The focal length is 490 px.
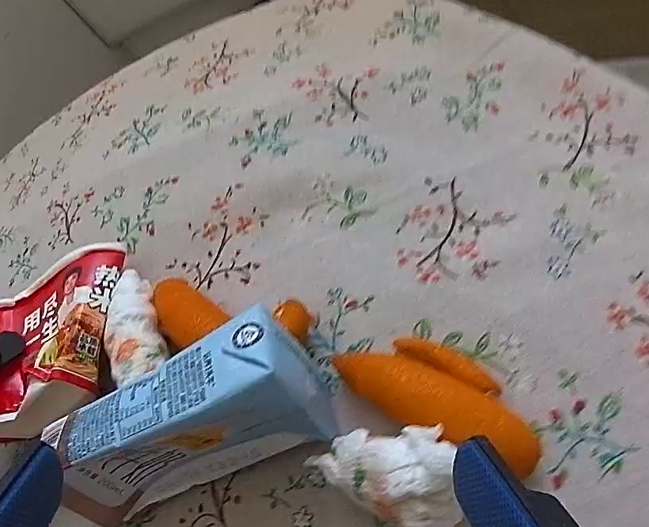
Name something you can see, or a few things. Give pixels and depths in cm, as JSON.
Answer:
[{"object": "floral tablecloth", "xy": [426, 168], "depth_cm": 22.9}, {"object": "blue carton", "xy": [197, 405], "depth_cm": 14.6}]

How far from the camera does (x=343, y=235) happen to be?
0.226m

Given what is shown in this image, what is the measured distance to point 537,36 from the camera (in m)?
0.246

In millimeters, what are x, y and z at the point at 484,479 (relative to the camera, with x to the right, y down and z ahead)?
(37, 47, 97)

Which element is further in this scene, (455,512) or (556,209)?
(556,209)

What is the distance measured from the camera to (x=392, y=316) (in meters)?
0.197

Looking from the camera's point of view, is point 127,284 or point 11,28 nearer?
point 127,284

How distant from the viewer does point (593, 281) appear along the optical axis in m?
0.173

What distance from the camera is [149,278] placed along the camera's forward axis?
258 millimetres

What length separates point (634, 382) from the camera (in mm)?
149

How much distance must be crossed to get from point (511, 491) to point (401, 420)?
7.6 cm

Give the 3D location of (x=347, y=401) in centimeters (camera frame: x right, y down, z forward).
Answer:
(1.0, 5.4, 18.6)

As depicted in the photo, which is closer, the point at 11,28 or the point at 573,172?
the point at 573,172

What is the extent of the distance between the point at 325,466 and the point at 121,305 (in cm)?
12.2

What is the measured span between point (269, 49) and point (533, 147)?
0.192m

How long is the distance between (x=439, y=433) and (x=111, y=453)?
11.2 cm

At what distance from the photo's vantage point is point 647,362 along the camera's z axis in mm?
150

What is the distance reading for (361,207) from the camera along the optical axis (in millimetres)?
229
